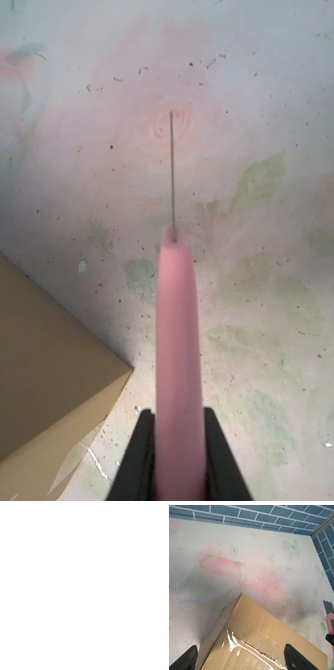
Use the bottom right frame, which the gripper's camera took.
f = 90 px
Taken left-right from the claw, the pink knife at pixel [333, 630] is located twenty-four centimetres right.
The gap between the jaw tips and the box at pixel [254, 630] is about seven centimetres.
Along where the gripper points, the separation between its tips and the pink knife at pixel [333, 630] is eleven centimetres.
